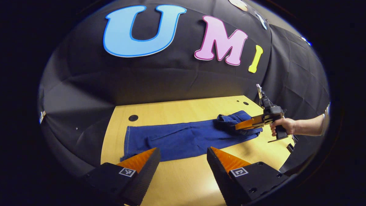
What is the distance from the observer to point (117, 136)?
0.356m

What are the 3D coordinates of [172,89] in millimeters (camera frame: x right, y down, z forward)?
(-59, -84, 549)

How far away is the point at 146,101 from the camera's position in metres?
0.564

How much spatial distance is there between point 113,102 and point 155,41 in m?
0.451

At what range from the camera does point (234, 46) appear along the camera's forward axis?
1.360 ft

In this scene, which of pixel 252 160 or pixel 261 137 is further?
pixel 261 137

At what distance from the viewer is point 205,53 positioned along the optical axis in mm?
417

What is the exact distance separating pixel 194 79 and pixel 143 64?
28.2 centimetres

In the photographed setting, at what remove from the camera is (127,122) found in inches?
17.37

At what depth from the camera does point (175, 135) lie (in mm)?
397

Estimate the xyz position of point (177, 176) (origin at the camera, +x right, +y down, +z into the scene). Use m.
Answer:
(-0.017, 0.276, 0.238)

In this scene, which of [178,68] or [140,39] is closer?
[140,39]

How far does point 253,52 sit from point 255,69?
178 mm

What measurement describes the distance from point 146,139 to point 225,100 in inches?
24.85

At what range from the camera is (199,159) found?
0.995 feet

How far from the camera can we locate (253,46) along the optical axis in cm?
43.6
